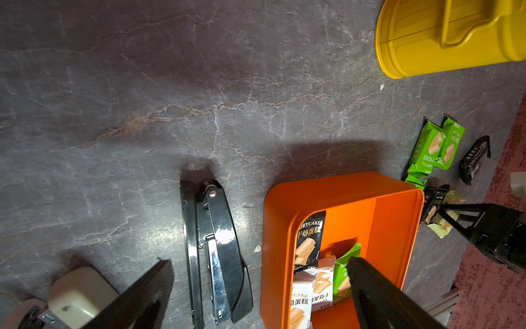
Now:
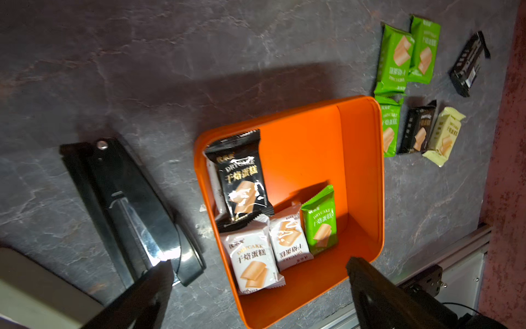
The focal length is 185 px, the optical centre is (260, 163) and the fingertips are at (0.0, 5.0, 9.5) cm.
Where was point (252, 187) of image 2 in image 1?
[312, 244]
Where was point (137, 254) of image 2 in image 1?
[207, 291]
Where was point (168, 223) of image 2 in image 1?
[238, 266]
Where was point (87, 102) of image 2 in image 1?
[197, 145]
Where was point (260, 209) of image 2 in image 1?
[311, 262]
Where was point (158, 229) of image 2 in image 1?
[230, 270]
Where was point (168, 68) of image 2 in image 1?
[267, 127]
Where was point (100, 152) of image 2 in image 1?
[208, 198]
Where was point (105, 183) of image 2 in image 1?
[203, 225]
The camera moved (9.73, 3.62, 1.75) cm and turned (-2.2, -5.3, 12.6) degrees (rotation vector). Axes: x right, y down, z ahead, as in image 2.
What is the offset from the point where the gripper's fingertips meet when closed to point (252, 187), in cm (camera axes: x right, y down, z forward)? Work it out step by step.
Match in image 1: (312, 244)
Lens distortion: small
Without the rotation = (312, 244) rotated by (2.2, 5.3, -12.6) degrees = (346, 223)
Shift in x = 346 - 252 = 94 px
Pixels from centre = 346 - 260 = 86 px
Depth = (focal length × move right - pixels from centre × move ahead) / shift = (185 × 9.73 - 86 × 1.75) / 94 = (1800.05 - 150.5) / 94 = 1649.55 / 94 = 17.5 cm
Right of the camera = (x - centre x) × depth / focal length = (252 - 260) × 17.5 / 185 = -0.8 cm
Down from the camera = (y - centre y) × depth / focal length = (187 - 163) × 17.5 / 185 = 2.3 cm
From the fingertips = (right, down, depth) - fingertips = (-0.8, 2.3, 17.5) - (0.0, 5.0, 9.5) = (-0.8, -2.7, 8.0) cm
Is that point where the fingertips would close? no
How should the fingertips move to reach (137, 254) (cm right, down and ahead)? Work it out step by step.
Match in image 1: (207, 291)
Lens distortion: small
Without the rotation = (207, 291) rotated by (2.2, 5.3, -12.6) degrees = (253, 285)
Shift in x = 253 - 137 = 116 px
Pixels from centre = 253 - 260 = -7 px
Depth = (focal length × move right - pixels from centre × move ahead) / shift = (185 × 9.73 - (-7) × 1.75) / 116 = (1800.05 - (-12.25)) / 116 = 1812.3 / 116 = 15.6 cm
Right of the camera ≈ -10.4 cm
Down from the camera ≈ 7.2 cm
From the fingertips = (right, down, depth) - fingertips = (-10.4, 7.2, 15.6) - (0.0, 5.0, 9.5) = (-10.4, 2.2, 6.1) cm
Is that point where the fingertips would close? no
